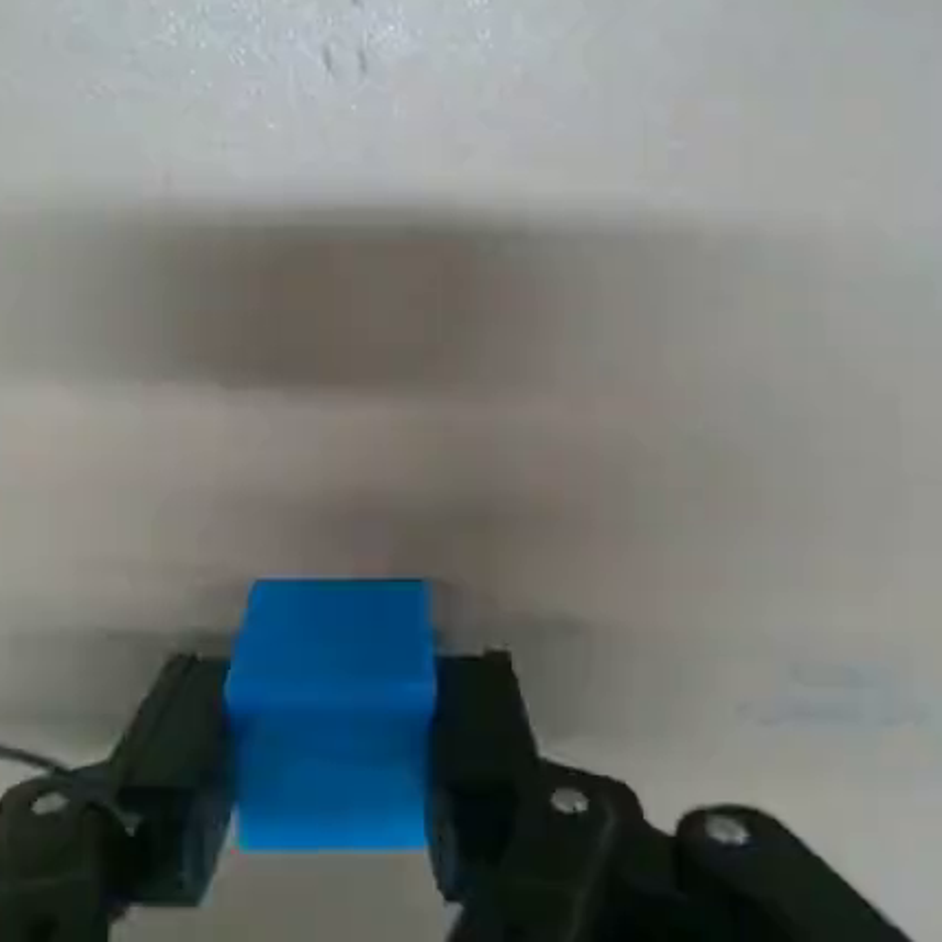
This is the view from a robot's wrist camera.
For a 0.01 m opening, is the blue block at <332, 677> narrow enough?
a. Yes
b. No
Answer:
b
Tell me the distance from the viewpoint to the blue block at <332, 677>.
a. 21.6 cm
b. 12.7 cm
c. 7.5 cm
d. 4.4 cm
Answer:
b
